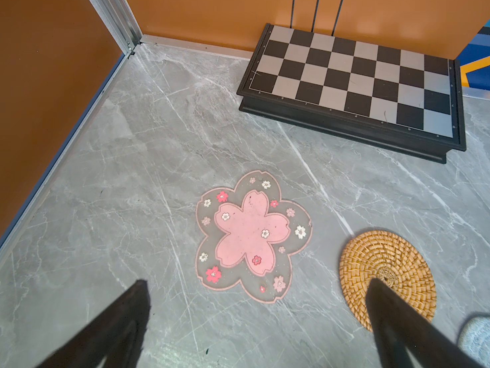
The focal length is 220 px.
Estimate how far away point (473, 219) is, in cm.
28.9
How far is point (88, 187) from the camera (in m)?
0.325
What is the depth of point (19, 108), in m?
0.335
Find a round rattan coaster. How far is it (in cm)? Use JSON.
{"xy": [377, 255], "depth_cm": 27.1}
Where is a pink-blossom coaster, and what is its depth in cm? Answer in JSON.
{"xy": [256, 227], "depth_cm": 29.2}
